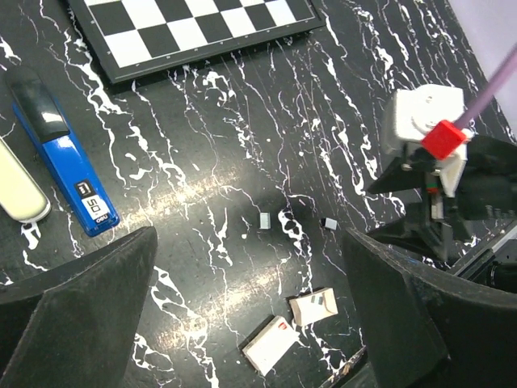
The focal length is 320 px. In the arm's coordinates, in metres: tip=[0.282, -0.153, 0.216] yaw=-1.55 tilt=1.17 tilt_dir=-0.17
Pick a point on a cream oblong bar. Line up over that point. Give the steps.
Cream oblong bar: pixel (24, 201)
Spot straight below the gripper: (170, 258)
Gap right in the image ≈ -0.126 m
Gap up in the image ≈ 0.038 m
Image right, in the arm's axes = (cos(yaw), sin(yaw)) = (cos(-1.55), sin(-1.55)) = (0.021, -1.000)
Image up, in the arm's axes = (-sin(yaw), cos(yaw)) = (1.000, 0.021)
Move = gap right × image right + gap up × image up = -0.126 × (0.021, -1.000) + 0.038 × (1.000, 0.021) = (0.035, 0.127) m
Goal = tip + move = (0.282, -0.153) + (0.035, 0.127) = (0.317, -0.026) m
Length of the move = √(0.035² + 0.127²) = 0.132 m
Lined up before the move (within 0.02 m)? 0.132 ≥ 0.02, so no
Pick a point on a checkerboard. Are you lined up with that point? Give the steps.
Checkerboard: pixel (137, 38)
Spot straight below the gripper: (170, 258)
Gap right in the image ≈ -0.056 m
Gap up in the image ≈ 0.227 m
Image right, in the arm's axes = (cos(yaw), sin(yaw)) = (cos(-1.55), sin(-1.55)) = (0.021, -1.000)
Image up, in the arm's axes = (-sin(yaw), cos(yaw)) = (1.000, 0.021)
Move = gap right × image right + gap up × image up = -0.056 × (0.021, -1.000) + 0.227 × (1.000, 0.021) = (0.226, 0.061) m
Goal = tip + move = (0.282, -0.153) + (0.226, 0.061) = (0.508, -0.092) m
Length of the move = √(0.226² + 0.061²) = 0.234 m
Lined up (within 0.02 m)? 0.234 ≥ 0.02, so no
